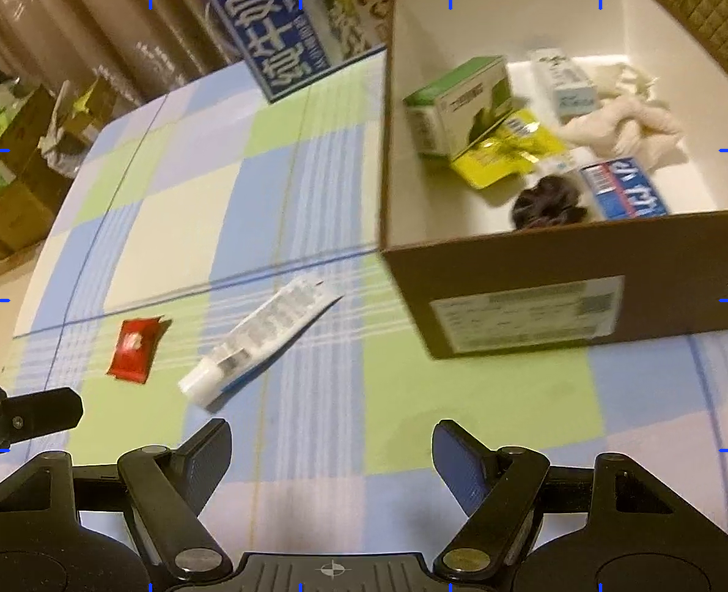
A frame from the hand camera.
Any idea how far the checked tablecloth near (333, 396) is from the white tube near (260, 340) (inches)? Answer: 3.0
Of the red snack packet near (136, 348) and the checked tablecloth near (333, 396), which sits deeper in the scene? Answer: red snack packet
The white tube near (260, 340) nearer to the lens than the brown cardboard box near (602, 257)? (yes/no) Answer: No
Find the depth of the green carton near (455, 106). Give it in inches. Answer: 13.1
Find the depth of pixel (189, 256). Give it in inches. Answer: 17.2
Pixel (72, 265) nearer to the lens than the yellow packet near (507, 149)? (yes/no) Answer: No
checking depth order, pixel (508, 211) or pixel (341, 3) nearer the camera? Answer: pixel (508, 211)
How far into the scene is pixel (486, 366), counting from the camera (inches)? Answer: 11.2
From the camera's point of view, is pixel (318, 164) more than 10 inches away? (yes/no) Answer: Yes
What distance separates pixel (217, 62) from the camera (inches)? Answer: 58.0
